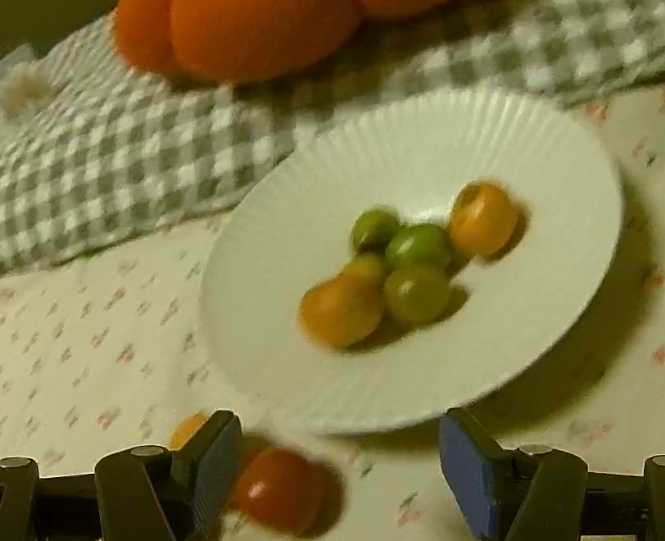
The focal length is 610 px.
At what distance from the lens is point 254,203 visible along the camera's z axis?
35.3 cm

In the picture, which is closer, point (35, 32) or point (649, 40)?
point (649, 40)

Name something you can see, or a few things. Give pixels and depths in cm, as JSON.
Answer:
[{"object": "red tomato", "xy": [280, 489], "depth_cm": 23.2}, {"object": "white ribbed plate", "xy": [546, 153], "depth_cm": 28.5}]

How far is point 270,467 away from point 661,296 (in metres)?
0.183

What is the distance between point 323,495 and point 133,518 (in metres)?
0.189

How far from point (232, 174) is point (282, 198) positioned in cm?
7.2

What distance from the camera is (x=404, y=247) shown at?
0.290 metres

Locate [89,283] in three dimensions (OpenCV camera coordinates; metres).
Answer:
(-0.189, 0.010, 0.451)

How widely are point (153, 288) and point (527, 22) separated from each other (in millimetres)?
303

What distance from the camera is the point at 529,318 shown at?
0.758 feet

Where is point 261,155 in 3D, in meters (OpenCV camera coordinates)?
(-0.047, -0.077, 0.402)

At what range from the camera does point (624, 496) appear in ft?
0.266

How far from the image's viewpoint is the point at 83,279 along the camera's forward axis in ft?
1.506

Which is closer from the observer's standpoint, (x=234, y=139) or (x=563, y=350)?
(x=563, y=350)

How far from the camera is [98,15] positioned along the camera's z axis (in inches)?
34.54

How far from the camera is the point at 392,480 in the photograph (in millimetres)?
241

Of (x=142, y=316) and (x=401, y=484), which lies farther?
(x=142, y=316)

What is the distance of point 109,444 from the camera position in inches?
12.79
